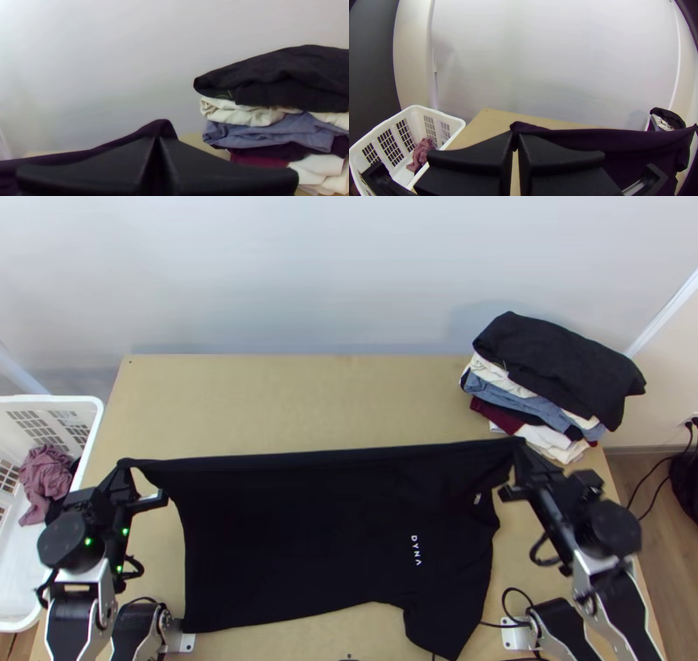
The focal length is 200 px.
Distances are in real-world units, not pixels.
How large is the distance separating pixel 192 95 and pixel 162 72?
11.8 cm

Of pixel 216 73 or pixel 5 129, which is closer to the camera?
pixel 216 73

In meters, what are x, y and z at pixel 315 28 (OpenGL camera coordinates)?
(0.456, 0.210, -0.496)

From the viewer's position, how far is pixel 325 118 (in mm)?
212

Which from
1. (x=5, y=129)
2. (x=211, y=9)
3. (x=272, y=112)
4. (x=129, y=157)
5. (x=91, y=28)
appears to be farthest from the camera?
(x=5, y=129)

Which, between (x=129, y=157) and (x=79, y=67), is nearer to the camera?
(x=129, y=157)

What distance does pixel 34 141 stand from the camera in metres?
0.808

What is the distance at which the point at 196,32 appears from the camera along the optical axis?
0.553 meters

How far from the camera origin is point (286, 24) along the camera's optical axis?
0.508m

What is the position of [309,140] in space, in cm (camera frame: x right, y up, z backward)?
(19.5, -6.4, -23.6)

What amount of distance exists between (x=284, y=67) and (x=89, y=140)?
73.5cm

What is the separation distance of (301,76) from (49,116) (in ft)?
2.848

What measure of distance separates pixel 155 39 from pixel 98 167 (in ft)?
1.833

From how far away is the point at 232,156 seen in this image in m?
0.374

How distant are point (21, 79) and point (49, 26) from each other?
0.290 meters

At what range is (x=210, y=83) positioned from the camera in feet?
1.188

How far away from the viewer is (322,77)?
21.0cm

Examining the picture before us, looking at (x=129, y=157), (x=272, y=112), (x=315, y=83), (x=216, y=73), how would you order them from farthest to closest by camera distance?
(x=216, y=73) > (x=272, y=112) > (x=315, y=83) > (x=129, y=157)

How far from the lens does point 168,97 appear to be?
0.638m

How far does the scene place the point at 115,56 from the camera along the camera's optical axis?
0.605 m

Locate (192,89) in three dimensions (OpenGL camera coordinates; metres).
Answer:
(0.057, 0.026, -0.619)

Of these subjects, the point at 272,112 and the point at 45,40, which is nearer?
the point at 272,112

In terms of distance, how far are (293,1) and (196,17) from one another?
31.3 cm
